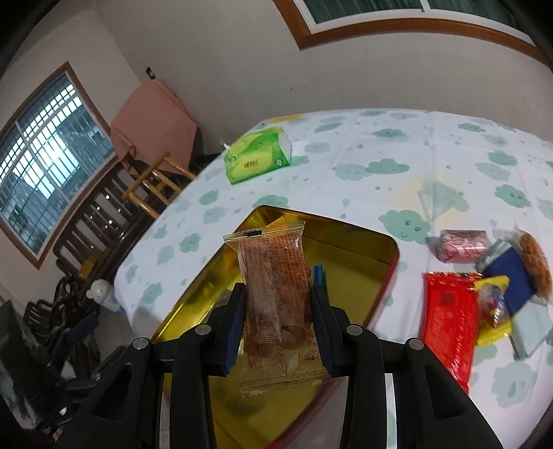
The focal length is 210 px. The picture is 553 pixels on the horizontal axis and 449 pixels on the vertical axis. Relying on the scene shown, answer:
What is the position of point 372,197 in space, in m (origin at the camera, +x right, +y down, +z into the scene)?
(0.128, -0.048, 0.266)

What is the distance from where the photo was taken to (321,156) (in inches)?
15.08

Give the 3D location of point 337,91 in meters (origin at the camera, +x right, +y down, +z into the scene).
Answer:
(0.352, -0.834, 1.009)

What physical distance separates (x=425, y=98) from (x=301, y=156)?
3.050 ft

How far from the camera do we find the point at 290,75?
3.542 ft

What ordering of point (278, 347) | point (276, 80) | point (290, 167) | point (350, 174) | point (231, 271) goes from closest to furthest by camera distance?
point (278, 347) < point (231, 271) < point (350, 174) < point (290, 167) < point (276, 80)

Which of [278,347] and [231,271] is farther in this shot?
[231,271]

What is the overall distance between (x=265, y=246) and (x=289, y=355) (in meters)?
0.07

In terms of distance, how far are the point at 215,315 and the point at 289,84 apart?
146.9cm

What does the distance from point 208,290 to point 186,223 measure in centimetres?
24.4

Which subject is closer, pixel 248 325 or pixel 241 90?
pixel 248 325

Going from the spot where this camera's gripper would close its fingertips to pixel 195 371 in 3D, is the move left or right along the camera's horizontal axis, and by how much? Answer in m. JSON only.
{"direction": "left", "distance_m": 0.027}

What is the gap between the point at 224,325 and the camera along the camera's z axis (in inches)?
3.19

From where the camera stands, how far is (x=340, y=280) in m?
0.21

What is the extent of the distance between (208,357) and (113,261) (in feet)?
7.74

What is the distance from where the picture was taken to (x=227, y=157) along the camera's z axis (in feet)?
1.43

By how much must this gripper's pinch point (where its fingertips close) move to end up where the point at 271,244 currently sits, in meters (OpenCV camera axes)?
(-0.005, -0.029, 0.001)

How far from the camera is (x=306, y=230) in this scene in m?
0.25

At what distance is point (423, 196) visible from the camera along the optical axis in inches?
9.00

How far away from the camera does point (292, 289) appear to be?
0.12 metres

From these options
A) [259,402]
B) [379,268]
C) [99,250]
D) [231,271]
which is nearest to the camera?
[259,402]

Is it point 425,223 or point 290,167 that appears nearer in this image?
point 425,223

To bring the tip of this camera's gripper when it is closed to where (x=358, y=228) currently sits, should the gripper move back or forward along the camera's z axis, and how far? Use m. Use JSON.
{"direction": "forward", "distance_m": 0.055}

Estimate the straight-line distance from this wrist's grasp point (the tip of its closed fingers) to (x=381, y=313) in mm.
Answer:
110

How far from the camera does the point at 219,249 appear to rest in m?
0.25

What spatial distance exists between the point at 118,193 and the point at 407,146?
2.86m

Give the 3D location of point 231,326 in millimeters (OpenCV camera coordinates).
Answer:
(-20, 39, 82)
